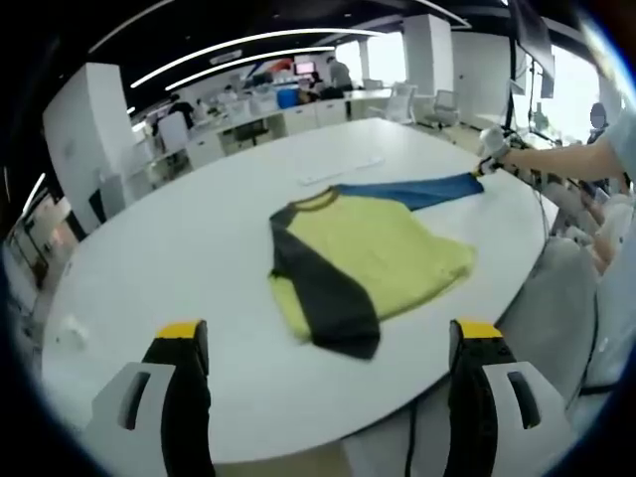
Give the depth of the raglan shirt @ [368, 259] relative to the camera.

37.4cm

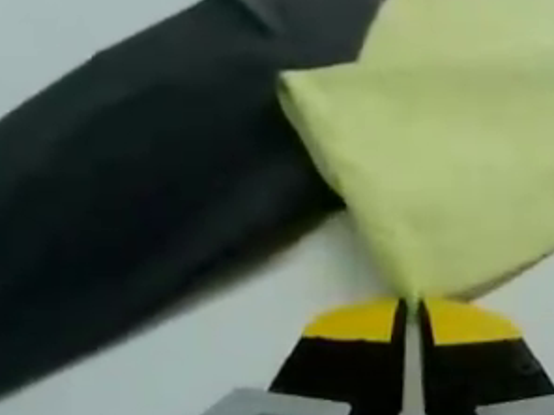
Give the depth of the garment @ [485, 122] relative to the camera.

15.8cm

